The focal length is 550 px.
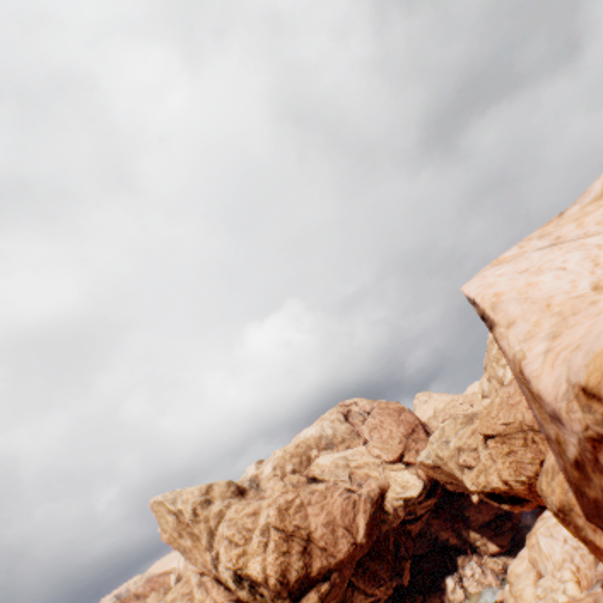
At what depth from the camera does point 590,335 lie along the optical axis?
9179mm

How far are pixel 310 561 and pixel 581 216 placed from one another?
71013 millimetres

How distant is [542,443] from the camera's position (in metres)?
60.8

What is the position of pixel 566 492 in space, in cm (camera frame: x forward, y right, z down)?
(1908, 1018, 735)

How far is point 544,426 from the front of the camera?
34.1ft

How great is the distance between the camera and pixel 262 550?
75.0 meters

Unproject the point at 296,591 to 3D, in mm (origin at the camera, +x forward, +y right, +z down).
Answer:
(74825, -250, 40823)

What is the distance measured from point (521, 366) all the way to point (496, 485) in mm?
60437

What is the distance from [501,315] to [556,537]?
193 feet

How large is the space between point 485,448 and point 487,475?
3427mm

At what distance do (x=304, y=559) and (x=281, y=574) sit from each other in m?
3.72

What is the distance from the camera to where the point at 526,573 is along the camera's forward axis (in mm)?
56560

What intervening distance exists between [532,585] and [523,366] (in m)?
57.5

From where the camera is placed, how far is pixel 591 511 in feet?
33.0

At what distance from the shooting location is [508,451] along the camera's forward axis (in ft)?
205

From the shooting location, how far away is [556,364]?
9.40 m

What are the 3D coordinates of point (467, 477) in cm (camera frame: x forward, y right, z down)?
(6799, 2212, 2333)

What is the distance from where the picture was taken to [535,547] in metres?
57.6
